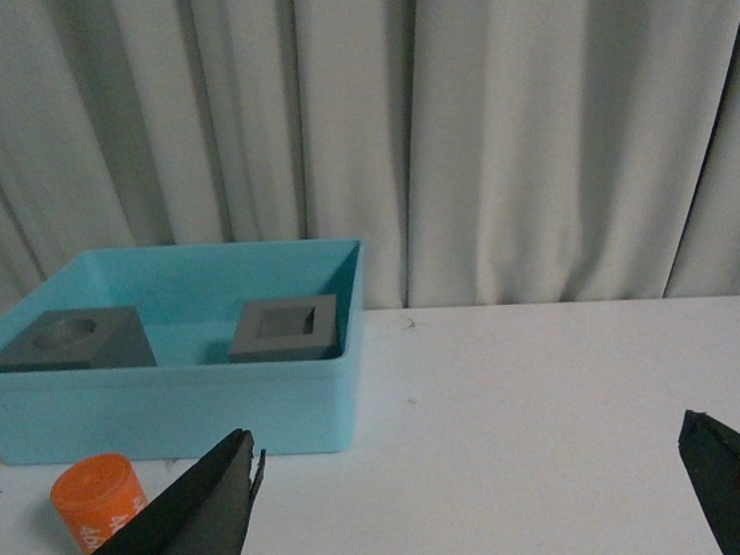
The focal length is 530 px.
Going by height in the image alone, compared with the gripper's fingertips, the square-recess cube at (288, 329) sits higher.
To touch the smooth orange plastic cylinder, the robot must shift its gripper 19cm to the left, 18cm down and 14cm forward.
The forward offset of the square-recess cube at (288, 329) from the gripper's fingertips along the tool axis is 33cm.
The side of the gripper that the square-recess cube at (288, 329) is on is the left.
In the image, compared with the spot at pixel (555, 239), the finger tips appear lower.
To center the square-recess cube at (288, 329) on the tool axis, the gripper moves 11cm to the left and 18cm down.
